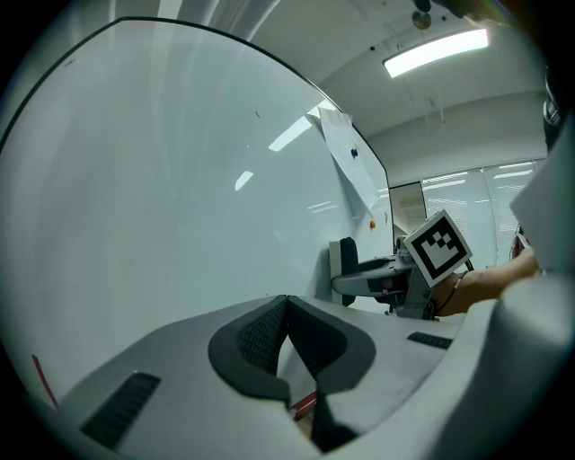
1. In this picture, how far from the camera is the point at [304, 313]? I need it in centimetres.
approximately 8.2 centimetres
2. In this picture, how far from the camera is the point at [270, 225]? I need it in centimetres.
approximately 16.8 centimetres
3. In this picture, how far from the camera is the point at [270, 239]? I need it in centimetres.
approximately 16.7 centimetres
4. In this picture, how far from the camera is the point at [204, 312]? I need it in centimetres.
approximately 11.2 centimetres
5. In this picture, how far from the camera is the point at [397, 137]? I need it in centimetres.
approximately 178.9 centimetres
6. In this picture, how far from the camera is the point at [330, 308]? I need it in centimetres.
approximately 8.2 centimetres
